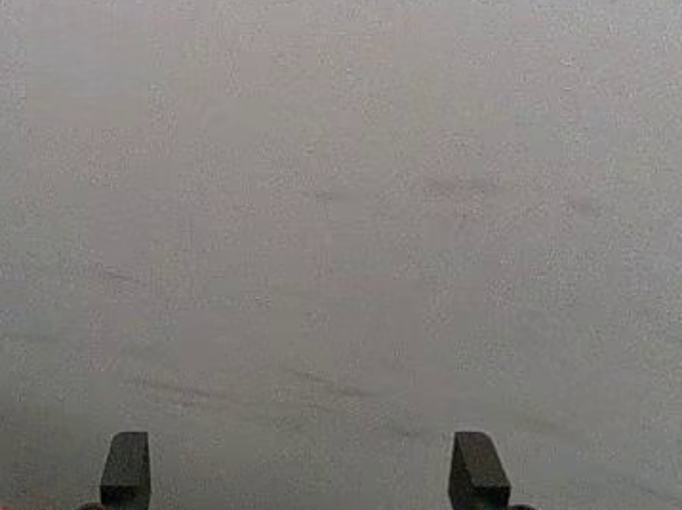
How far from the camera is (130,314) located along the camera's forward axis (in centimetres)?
38.9

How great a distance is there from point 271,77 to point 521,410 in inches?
7.03

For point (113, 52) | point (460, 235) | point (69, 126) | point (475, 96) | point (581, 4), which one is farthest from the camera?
point (69, 126)

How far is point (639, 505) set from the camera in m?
0.331

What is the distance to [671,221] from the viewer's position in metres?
0.288

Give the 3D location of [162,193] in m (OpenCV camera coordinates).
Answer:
(-0.086, -0.030, 0.356)

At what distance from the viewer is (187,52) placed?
0.325 m

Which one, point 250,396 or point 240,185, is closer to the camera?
point 240,185

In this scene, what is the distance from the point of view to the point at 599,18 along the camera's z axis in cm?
27.0

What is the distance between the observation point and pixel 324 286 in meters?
0.345

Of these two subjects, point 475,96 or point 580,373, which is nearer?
point 475,96

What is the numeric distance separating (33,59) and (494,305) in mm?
247

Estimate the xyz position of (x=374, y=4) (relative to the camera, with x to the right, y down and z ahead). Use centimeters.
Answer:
(1.3, -9.8, 29.2)

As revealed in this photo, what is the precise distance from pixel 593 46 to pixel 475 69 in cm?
4.2

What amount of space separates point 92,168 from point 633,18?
0.249m

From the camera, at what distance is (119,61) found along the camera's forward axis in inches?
13.31

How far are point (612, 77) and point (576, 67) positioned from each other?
0.013m

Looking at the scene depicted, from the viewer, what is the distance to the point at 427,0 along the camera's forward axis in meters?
0.285

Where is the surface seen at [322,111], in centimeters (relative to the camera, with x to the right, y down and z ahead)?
(-0.8, -6.1, 31.5)

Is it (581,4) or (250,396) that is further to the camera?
(250,396)

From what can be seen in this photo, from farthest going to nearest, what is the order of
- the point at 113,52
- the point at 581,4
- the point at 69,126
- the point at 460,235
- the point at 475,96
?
the point at 69,126, the point at 113,52, the point at 460,235, the point at 475,96, the point at 581,4

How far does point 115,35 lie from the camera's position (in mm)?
334

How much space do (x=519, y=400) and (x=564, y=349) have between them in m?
0.032
